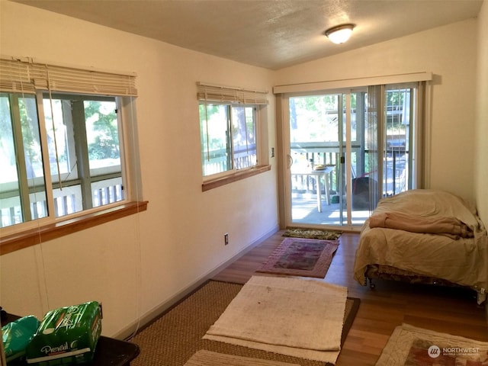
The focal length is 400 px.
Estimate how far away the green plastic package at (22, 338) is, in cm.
126.5
